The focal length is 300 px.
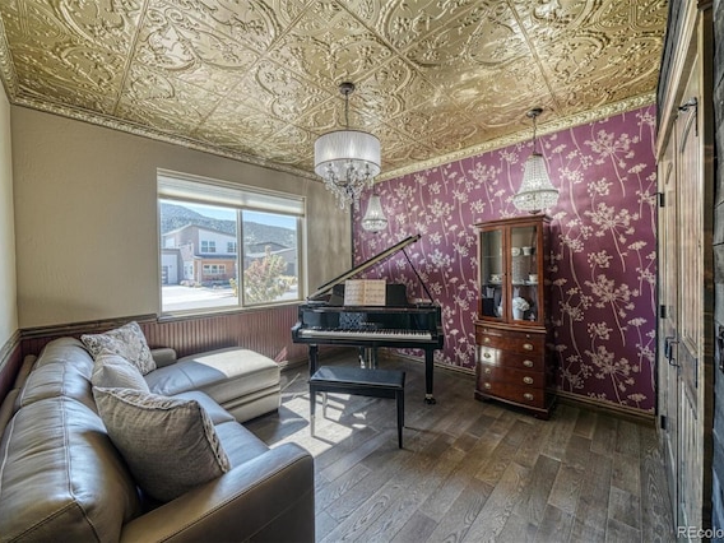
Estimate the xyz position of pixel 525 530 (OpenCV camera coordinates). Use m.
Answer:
(0.86, 1.36, 1.60)

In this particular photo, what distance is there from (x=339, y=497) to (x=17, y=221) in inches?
123

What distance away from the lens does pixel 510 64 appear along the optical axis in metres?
2.10

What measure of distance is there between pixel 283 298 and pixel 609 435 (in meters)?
3.61

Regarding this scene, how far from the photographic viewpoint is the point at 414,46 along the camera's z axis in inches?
74.3

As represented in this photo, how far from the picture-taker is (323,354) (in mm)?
4349

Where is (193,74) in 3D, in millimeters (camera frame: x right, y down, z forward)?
(-1209, -1406, 2084)

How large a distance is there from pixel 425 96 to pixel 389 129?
2.02ft

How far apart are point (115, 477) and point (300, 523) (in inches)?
26.1

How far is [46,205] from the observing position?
236 centimetres

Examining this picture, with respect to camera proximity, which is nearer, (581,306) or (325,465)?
(325,465)

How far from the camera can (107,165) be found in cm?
268

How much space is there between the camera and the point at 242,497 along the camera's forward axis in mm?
974

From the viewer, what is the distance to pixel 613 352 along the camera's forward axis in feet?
9.01

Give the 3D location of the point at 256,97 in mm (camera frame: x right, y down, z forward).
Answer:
(-867, -1427, 2413)

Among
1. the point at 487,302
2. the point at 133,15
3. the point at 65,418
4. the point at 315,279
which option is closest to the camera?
the point at 65,418

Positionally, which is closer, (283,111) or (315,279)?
(283,111)

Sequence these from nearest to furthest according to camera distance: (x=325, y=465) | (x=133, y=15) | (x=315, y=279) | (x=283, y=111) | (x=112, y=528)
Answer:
(x=112, y=528)
(x=133, y=15)
(x=325, y=465)
(x=283, y=111)
(x=315, y=279)

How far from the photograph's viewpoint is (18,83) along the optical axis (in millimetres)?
2086

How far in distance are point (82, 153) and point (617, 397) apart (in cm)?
519

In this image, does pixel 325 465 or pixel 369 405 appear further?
pixel 369 405

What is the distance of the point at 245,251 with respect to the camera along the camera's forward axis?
3.73 m

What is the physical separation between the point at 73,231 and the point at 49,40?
144 centimetres
